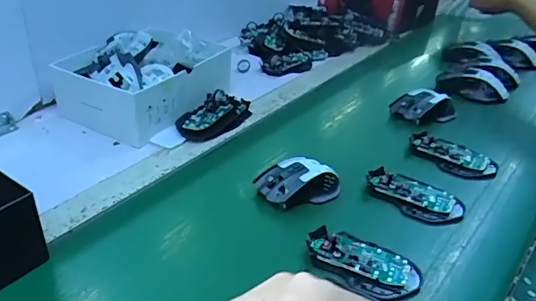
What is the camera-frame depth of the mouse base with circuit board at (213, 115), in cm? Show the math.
Opposite edges: (186, 140), (237, 97)
Actual size across the view ≈ 10.4 cm
Size in the image = sqrt((237 - 186)^2 + (140 - 97)^2) = 67 px
Focal length ≈ 470 px
Depth = focal length * actual size / size in the image = 470 * 10.4 / 67 = 73.0 cm
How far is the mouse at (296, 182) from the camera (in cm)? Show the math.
Opposite edges: (255, 189), (338, 176)
Actual size across the view ≈ 10.3 cm
Size in the image = sqrt((338 - 255)^2 + (189 - 176)^2) = 84 px
Depth = focal length * actual size / size in the image = 470 * 10.3 / 84 = 57.6 cm
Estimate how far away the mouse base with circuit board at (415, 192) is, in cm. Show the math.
Opposite edges: (366, 179), (463, 217)
Actual size across the view ≈ 12.7 cm
Size in the image = sqrt((463 - 366)^2 + (217 - 179)^2) = 104 px
Depth = focal length * actual size / size in the image = 470 * 12.7 / 104 = 57.4 cm
